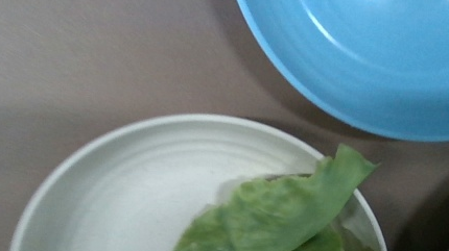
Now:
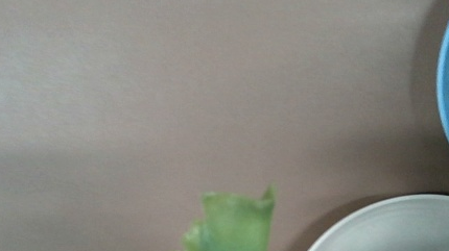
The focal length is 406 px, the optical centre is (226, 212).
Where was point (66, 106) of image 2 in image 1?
out of view
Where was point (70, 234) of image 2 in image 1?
out of view
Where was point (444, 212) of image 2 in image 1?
[252, 139]
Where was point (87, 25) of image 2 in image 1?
out of view
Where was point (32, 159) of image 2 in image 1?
out of view
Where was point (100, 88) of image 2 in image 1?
out of view
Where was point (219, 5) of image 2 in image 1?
out of view
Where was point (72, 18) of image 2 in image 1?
out of view
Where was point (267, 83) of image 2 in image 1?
out of view
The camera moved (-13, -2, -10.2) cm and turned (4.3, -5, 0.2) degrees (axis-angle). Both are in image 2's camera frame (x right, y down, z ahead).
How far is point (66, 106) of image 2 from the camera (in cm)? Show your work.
Match in image 1: out of view, so can't triangulate
Estimated depth ≈ 30.6 cm
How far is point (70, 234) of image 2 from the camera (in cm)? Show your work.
Match in image 1: out of view, so can't triangulate
Estimated depth ≈ 33.2 cm
